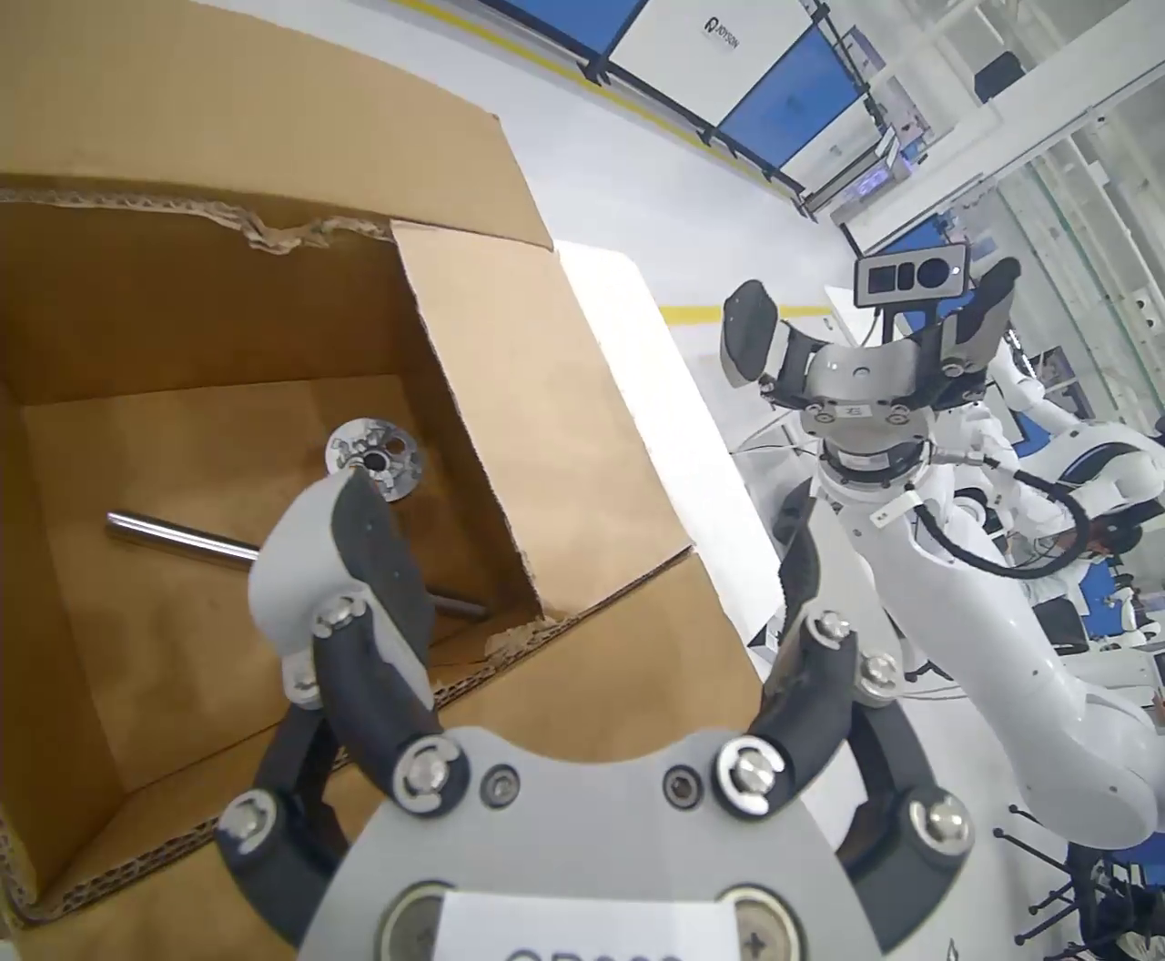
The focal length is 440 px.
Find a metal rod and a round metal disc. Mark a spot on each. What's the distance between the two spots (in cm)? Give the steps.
Metal rod: pixel (184, 537), depth ~ 23.6 cm
Round metal disc: pixel (377, 456), depth ~ 28.0 cm
Difference across the image ~ 10.4 cm
Depth difference = 28.0 - 23.6 = 4.4 cm
Distance = sqrt(difference across the image**2 + depth difference**2) = sqrt(10.4**2 + 4.4**2) = 11.3 cm
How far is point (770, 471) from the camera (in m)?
2.05
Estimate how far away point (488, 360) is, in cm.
23.8
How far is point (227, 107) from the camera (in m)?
0.18
